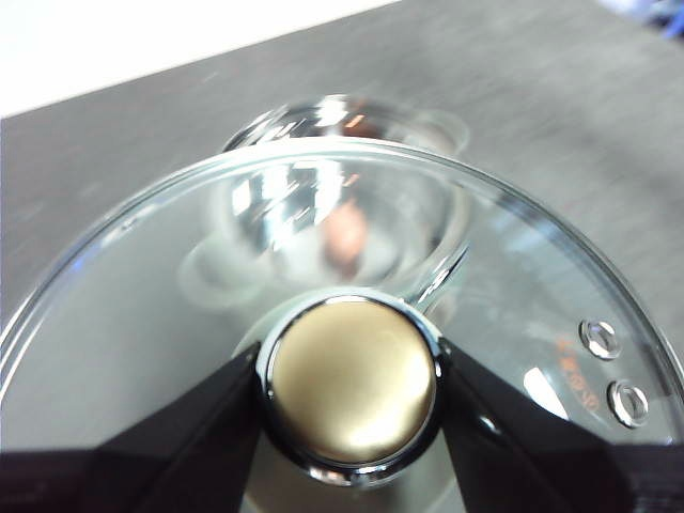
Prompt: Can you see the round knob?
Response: yes

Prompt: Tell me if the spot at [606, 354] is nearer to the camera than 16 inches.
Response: yes

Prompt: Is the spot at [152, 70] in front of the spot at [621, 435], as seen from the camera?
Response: no

